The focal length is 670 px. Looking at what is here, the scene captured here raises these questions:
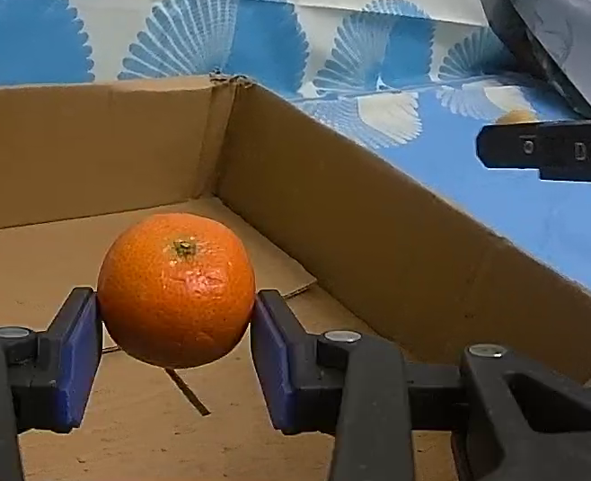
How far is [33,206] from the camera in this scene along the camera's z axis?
1.431 feet

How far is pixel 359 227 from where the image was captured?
0.432 m

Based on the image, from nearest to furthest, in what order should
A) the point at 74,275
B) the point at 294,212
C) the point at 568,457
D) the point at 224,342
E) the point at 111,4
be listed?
the point at 568,457 < the point at 224,342 < the point at 74,275 < the point at 294,212 < the point at 111,4

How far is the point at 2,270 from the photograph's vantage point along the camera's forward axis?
39.6 centimetres

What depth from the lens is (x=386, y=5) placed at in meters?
0.923

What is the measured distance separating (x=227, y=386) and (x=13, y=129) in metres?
0.209

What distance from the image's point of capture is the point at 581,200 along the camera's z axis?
2.499 feet

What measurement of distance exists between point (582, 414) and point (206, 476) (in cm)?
25.5

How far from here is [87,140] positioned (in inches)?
17.08

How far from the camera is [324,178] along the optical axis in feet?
1.466

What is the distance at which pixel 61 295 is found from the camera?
15.43 inches

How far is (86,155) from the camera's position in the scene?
1.441 ft

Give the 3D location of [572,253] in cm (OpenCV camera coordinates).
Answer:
(28.0, 2.1, 63.4)

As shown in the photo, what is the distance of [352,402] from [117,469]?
24.6cm

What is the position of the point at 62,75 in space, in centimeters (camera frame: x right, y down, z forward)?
(-23.4, -16.6, 63.2)

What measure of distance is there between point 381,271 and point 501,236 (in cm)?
9.4

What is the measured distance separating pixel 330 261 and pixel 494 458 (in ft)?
1.235

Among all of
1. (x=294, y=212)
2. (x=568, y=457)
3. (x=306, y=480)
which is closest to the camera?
(x=568, y=457)

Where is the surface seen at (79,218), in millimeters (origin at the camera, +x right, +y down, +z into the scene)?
(-155, -14, 466)

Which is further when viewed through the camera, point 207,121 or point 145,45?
point 145,45

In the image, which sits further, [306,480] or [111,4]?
[111,4]

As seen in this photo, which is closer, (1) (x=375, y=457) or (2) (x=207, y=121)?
(1) (x=375, y=457)
